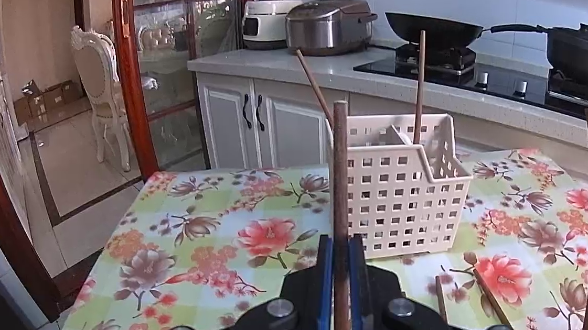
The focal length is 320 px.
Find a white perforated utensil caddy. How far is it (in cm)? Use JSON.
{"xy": [408, 191], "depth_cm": 31.9}
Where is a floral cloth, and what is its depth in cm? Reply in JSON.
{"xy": [206, 245], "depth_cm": 38.0}
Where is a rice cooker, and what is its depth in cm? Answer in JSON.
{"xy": [265, 13], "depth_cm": 123.6}
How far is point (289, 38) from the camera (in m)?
1.117
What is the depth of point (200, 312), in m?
0.287
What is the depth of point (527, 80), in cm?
86.8
